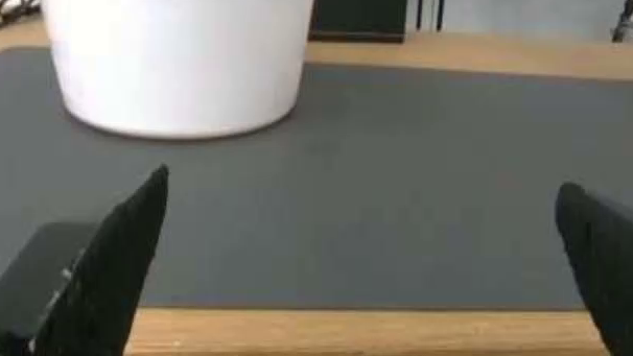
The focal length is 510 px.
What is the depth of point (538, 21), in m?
3.035
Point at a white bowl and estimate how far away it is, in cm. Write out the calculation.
Position in the image: (170, 47)
Opposite edges: (51, 40), (304, 45)
Size in the image = sqrt((304 - 51)^2 + (45 - 40)^2) = 253 px
True size ≈ 18.6 cm
Distance = focal length * true size / size in the image = 510 * 18.6 / 253 = 37.5 cm
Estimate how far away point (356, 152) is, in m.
0.383
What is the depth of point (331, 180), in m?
0.341
